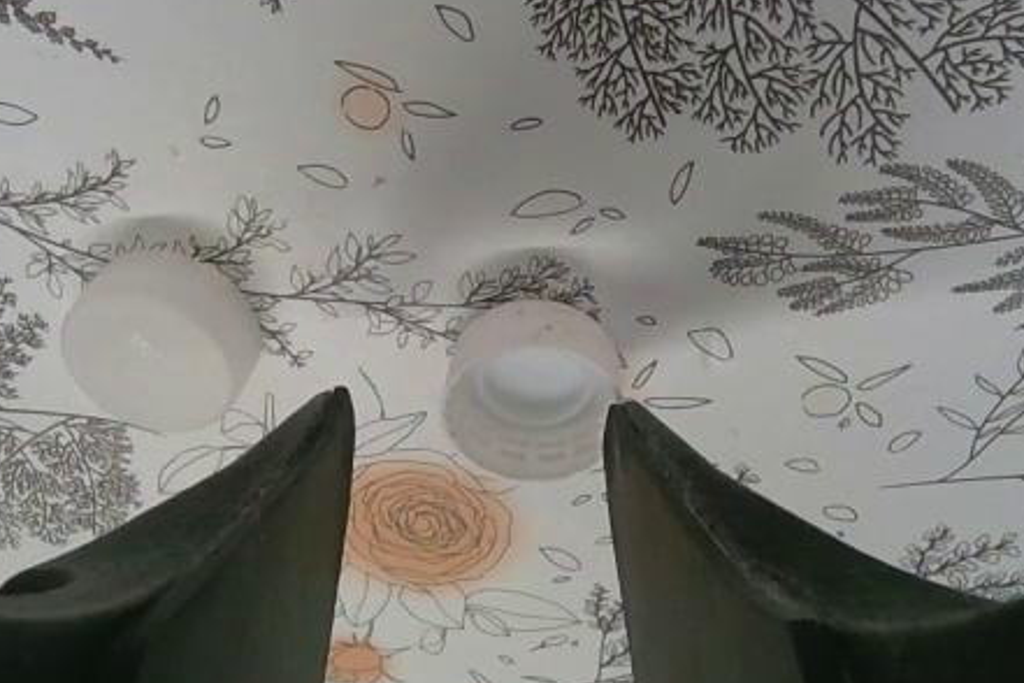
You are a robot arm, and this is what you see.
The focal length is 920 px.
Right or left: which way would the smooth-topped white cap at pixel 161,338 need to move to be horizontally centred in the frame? right
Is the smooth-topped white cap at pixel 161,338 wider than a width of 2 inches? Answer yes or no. no
